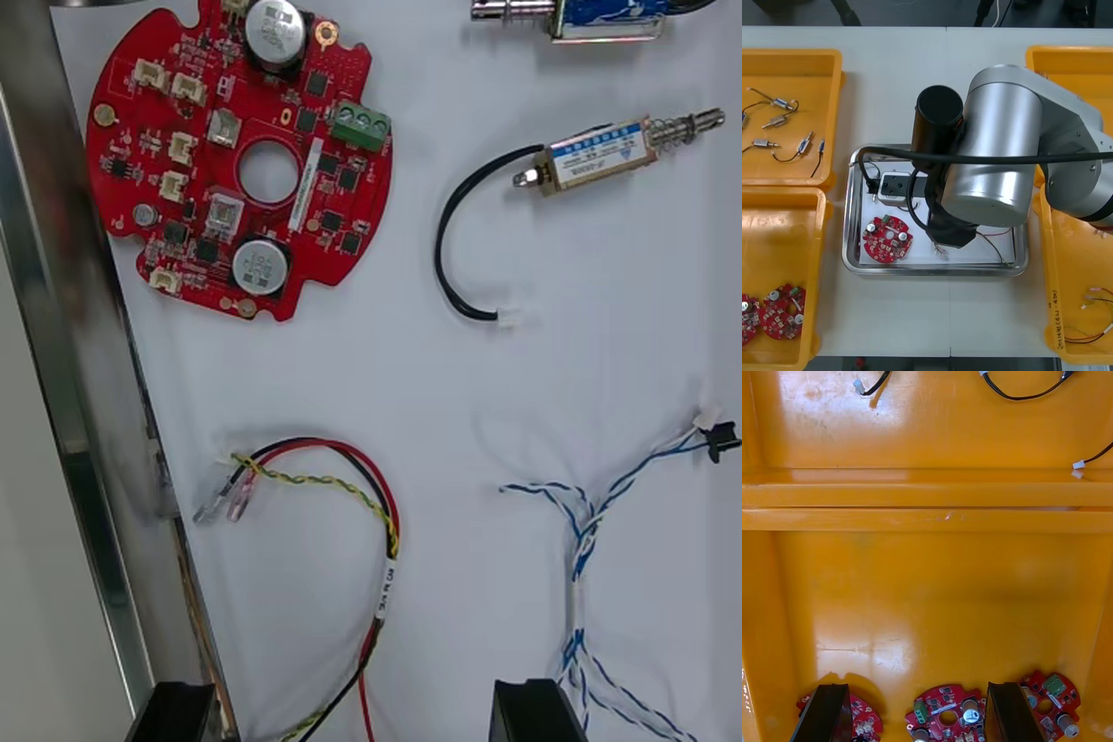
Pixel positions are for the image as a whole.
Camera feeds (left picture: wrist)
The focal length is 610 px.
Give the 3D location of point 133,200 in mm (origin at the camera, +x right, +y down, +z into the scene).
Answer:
(-72, -52, 186)

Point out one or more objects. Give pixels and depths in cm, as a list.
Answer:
- red circuit board (241,156): 18.8 cm

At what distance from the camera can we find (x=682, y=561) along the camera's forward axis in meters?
0.217

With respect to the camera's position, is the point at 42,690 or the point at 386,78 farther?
the point at 42,690

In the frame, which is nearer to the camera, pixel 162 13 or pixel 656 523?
pixel 162 13

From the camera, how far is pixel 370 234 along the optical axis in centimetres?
19.6

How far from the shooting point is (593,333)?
0.201 meters

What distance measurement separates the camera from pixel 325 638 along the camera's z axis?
226 millimetres

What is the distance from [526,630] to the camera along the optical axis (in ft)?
0.735

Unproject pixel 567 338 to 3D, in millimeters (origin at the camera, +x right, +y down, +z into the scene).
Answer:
(64, -10, 202)

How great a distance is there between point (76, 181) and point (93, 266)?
26 mm

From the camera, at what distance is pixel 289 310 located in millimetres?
199

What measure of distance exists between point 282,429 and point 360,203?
0.079 m

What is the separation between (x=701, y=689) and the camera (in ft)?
0.747

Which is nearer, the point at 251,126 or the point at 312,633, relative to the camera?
the point at 251,126

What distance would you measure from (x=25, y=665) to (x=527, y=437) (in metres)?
0.220

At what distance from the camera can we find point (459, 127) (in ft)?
0.622

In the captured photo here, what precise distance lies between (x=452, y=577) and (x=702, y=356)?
11.4 cm
